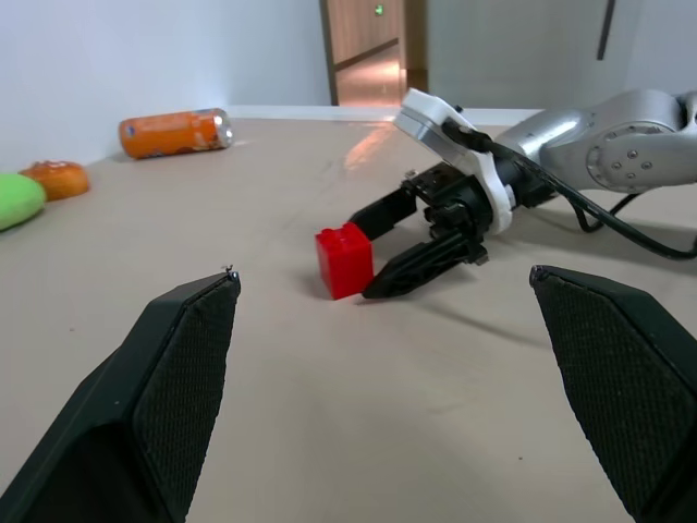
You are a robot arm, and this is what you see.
point (271, 276) minus point (549, 148) depth	6.1 cm
point (597, 290) camera depth	7.8 cm
point (391, 410) distance to camera	22.6 cm
range to point (328, 267)	29.2 cm
point (235, 259) camera distance	37.2 cm
depth at point (419, 264)	27.8 cm
